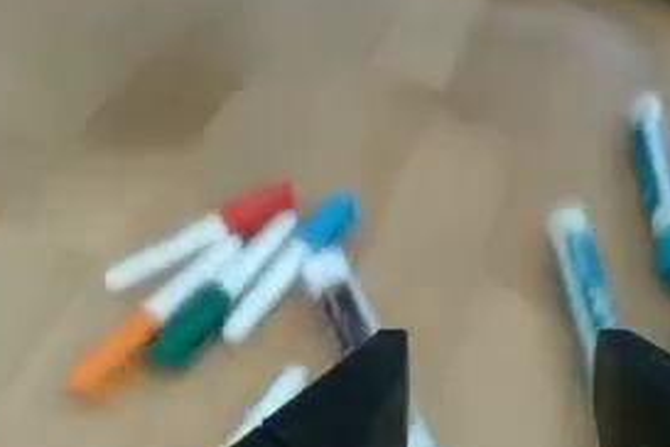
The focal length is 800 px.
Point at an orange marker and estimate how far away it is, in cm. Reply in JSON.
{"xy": [109, 357], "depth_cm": 27.2}
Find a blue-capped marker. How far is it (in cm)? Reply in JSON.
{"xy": [332, 219], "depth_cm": 33.4}
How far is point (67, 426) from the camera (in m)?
0.264
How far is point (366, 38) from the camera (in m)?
0.446
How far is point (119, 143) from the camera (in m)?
0.356
